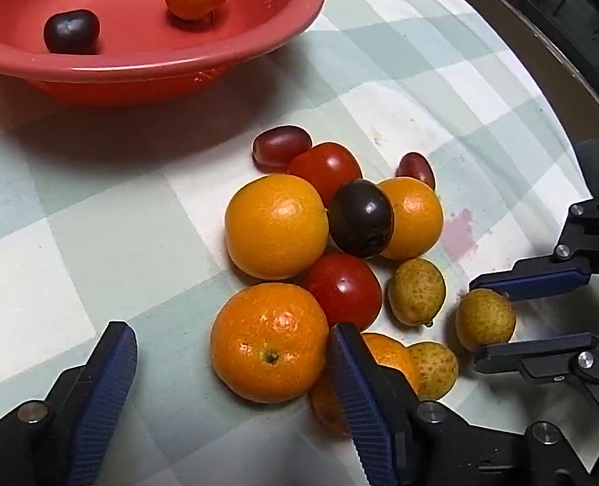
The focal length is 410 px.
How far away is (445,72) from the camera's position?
27.2 centimetres

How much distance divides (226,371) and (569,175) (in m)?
0.299

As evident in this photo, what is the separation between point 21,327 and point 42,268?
25mm

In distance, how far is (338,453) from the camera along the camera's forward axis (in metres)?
0.142

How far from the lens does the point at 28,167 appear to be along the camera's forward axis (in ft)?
0.481

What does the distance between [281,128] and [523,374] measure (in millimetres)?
149

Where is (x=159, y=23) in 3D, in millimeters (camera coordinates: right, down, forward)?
(-77, -128, 204)

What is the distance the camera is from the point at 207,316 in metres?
0.148

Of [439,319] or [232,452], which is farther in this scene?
[439,319]

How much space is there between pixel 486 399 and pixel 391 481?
0.128m

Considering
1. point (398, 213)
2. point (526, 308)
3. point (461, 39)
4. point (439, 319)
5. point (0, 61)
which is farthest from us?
point (461, 39)

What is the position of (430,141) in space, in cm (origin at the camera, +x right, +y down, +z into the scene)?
(7.6, -5.7, 22.3)

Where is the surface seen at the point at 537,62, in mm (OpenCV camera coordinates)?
(1074, -752, 1455)

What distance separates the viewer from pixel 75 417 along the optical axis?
68 mm

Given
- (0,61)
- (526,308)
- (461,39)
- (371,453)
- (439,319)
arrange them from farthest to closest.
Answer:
(461,39), (526,308), (439,319), (0,61), (371,453)

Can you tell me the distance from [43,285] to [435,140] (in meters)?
0.211

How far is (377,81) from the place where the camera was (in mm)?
230

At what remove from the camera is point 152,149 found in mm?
170

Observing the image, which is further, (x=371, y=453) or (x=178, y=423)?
(x=178, y=423)

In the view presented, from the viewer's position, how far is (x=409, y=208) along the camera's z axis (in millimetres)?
160

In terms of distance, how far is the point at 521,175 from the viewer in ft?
0.814

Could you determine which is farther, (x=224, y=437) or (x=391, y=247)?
(x=391, y=247)

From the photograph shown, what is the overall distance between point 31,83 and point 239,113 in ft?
0.357
